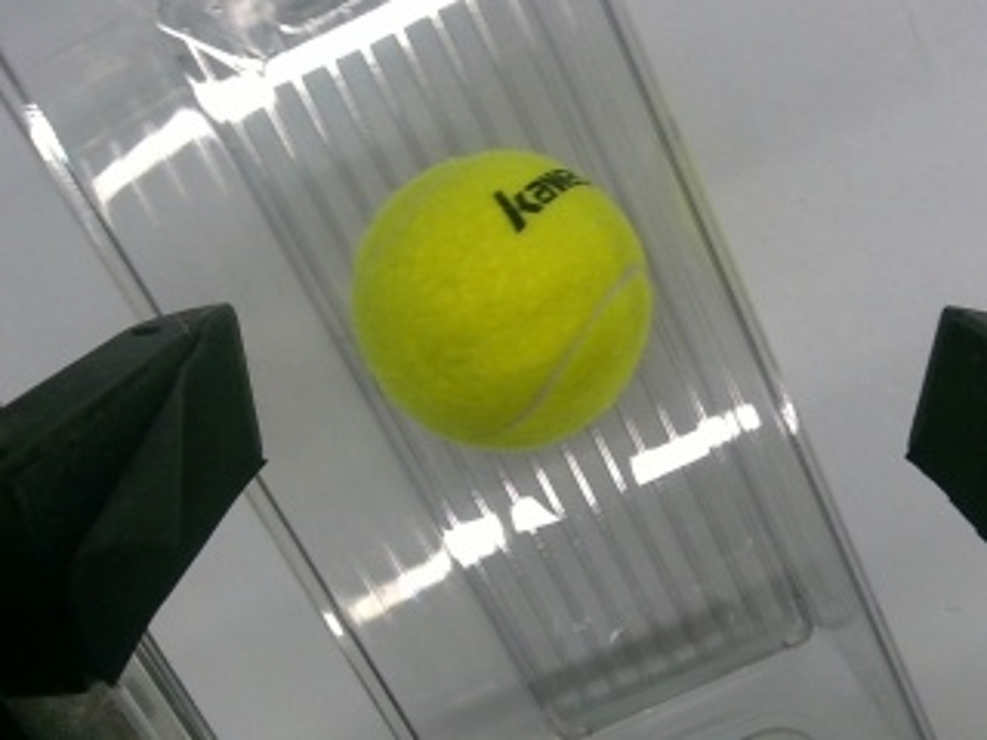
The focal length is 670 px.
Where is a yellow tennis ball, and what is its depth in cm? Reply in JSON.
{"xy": [504, 297], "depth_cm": 13.3}
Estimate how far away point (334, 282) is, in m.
0.19
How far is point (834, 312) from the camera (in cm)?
19.4
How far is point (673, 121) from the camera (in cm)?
18.2
